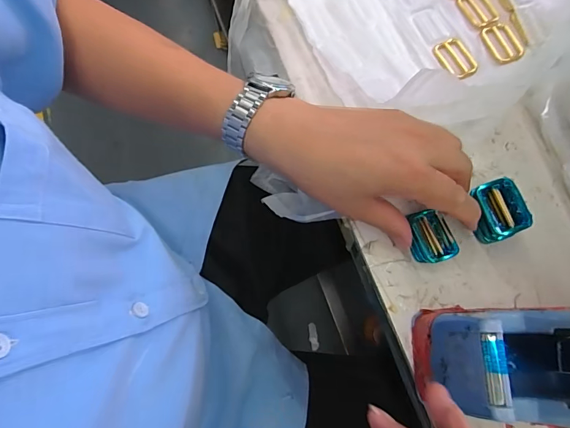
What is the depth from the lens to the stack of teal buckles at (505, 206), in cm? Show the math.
Edge pixels: (473, 233), (527, 206)
Physical span across the view ≈ 5.0 cm
Apparent span = √((527 - 473)² + (233 - 206)²) = 60 px
Focal length ≈ 380 px
Distance = focal length × physical span / apparent span = 380 × 5.0 / 60 = 31.7 cm
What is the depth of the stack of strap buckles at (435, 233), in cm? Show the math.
Edge pixels: (432, 209), (432, 263)
Physical span across the view ≈ 4.6 cm
Apparent span = 263 - 209 = 54 px
Distance = focal length × physical span / apparent span = 380 × 4.6 / 54 = 32.4 cm
